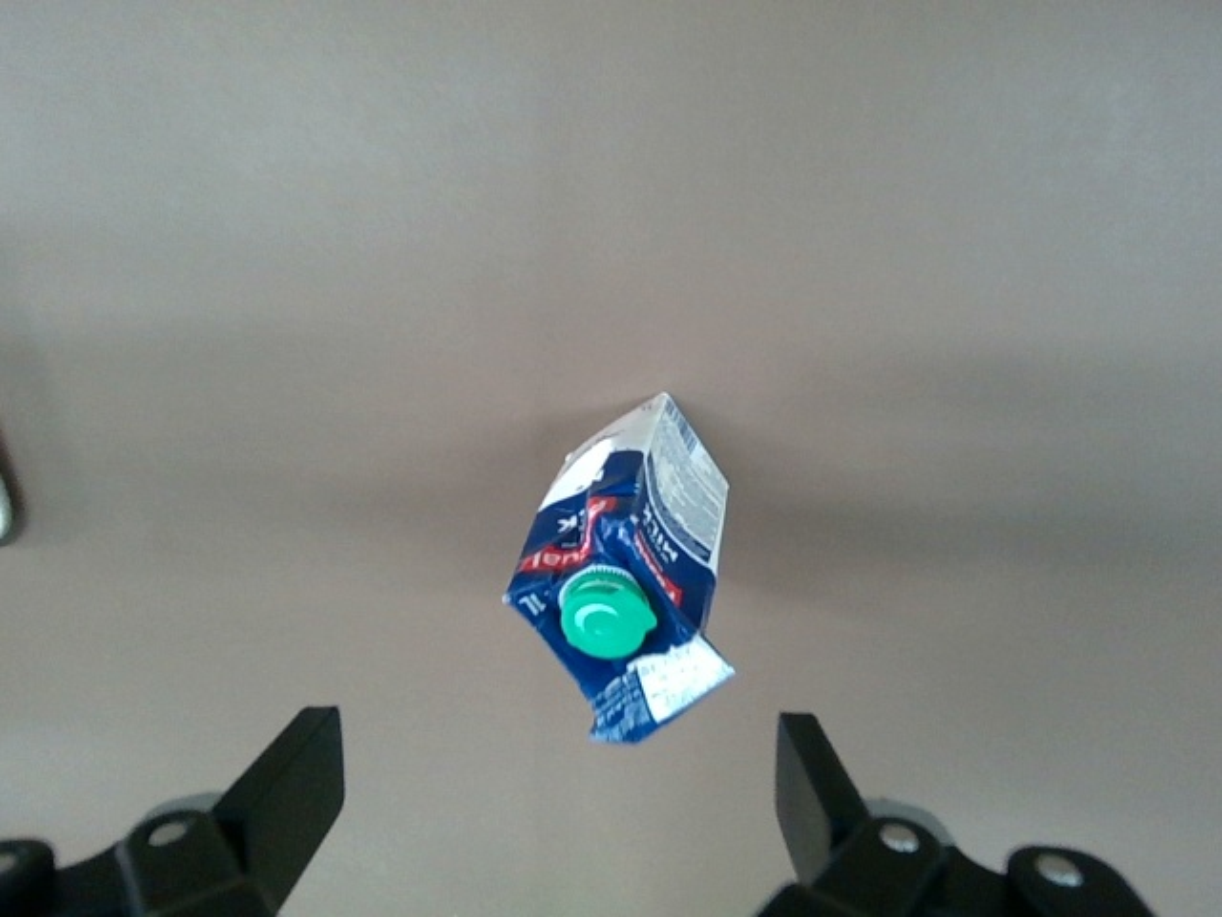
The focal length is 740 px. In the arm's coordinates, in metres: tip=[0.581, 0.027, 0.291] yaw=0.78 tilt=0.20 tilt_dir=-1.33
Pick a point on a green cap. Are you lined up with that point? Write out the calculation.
Green cap: at (608, 616)
Spot straight below the gripper: (616, 533)
Error right in the image ≈ -0.001 m
Error up in the image ≈ -0.027 m
Image right, in the arm's axes = (cos(yaw), sin(yaw)) = (cos(0.78), sin(0.78)) = (0.711, 0.703)
Image up, in the arm's axes = (-sin(yaw), cos(yaw)) = (-0.703, 0.711)
Move = error right · image right + error up · image up = -0.001 · (0.711, 0.703) + (-0.027) · (-0.703, 0.711) = (0.018, -0.020) m
New position = tip + move = (0.581, 0.027) + (0.018, -0.020) = (0.599, 0.007) m
Length of the move = √(0.018² + (-0.020)²) = 0.027 m
Lined up (within 0.02 m)? 0.027 ≥ 0.02, so no
